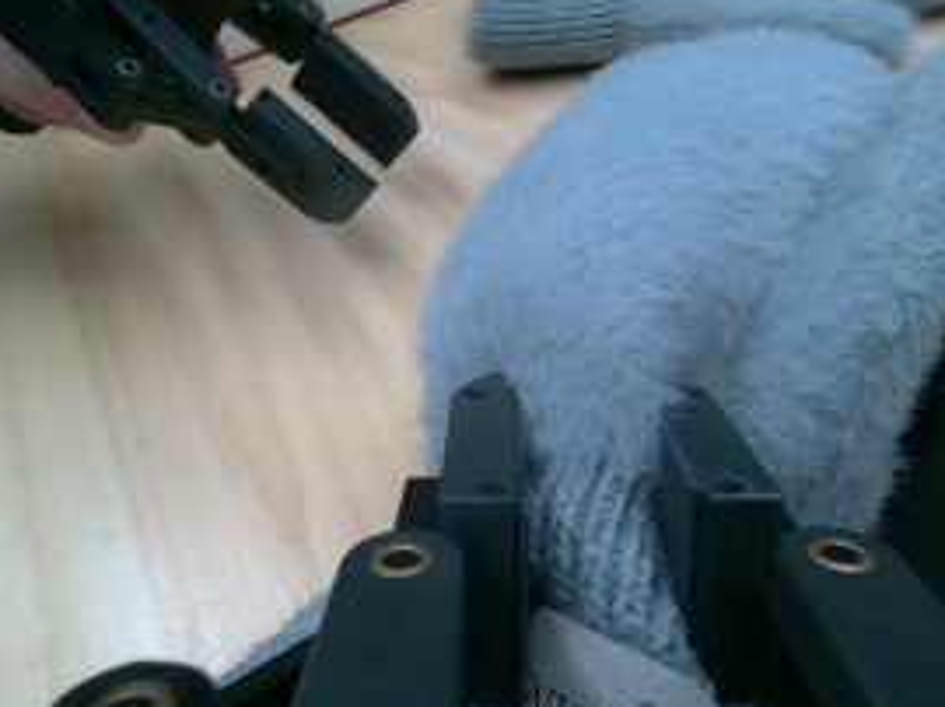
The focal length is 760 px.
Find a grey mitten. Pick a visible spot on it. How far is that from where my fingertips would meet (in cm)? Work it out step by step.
Where the fingertips would meet: at (573, 425), depth ≈ 11.2 cm
Grey mitten: at (561, 12), depth ≈ 29.7 cm
Ahead = object depth − fingertip depth = 29.7 − 11.2 = 18.5 cm
Right of the fingertips ≈ 1.0 cm
Down from the fingertips ≈ -15.1 cm
Total distance = √(ahead² + right² + down²) = √(18.5² + 1.0² + (-15.1)²) = 23.9 cm
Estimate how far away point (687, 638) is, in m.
0.077
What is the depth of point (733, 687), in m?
0.076
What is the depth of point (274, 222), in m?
0.281
